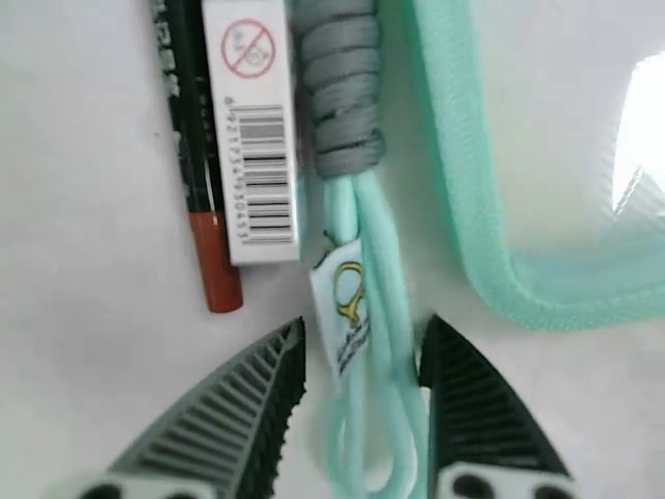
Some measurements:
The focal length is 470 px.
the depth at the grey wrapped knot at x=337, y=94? 10.5 cm, roughly.
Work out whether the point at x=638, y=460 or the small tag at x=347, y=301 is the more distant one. The point at x=638, y=460 is deeper.
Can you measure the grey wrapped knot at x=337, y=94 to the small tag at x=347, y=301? roughly 4.9 cm
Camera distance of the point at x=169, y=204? 13.3 cm, roughly.
